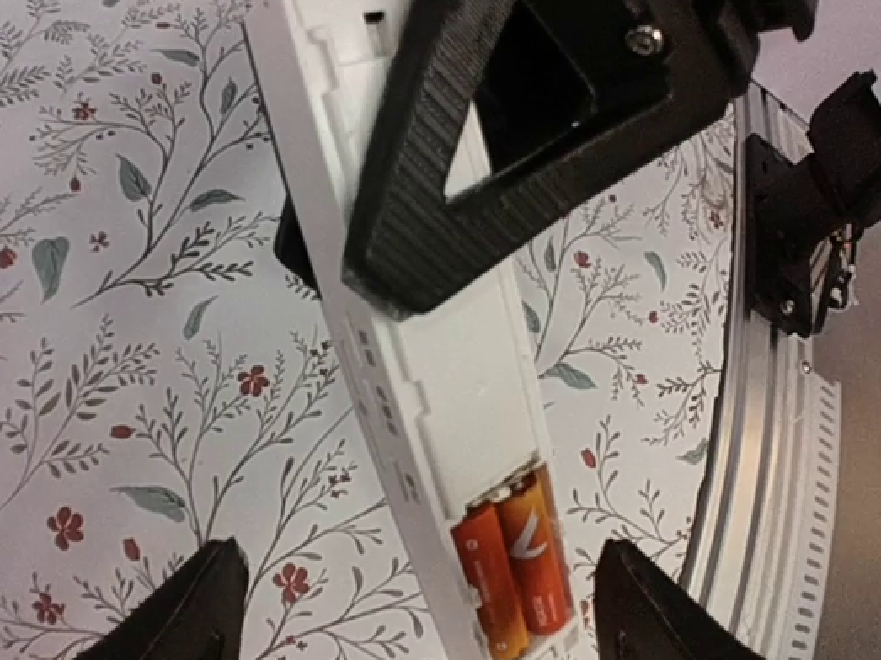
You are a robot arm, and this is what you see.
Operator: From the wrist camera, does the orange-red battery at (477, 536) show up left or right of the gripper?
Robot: right
